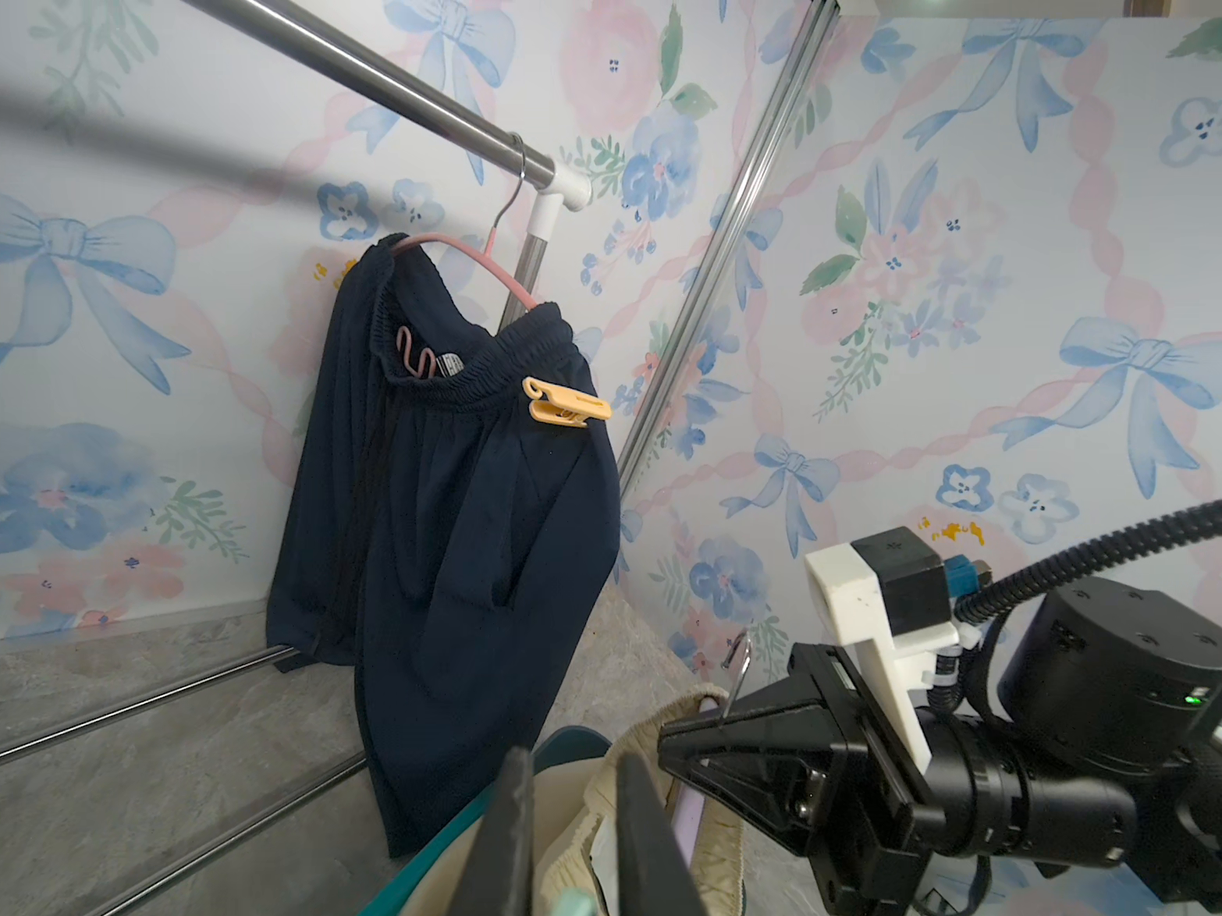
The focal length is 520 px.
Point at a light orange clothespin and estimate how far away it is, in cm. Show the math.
Position in the image: (566, 407)
Edges: (530, 397), (606, 419)
Apparent size = sqrt((606 - 530)^2 + (419 - 397)^2) = 79 px
Real size ≈ 5.2 cm
Distance = focal length * real size / apparent size = 520 * 5.2 / 79 = 34.2 cm
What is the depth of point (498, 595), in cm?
40.5
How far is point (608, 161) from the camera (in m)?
0.707
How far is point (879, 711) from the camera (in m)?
0.234
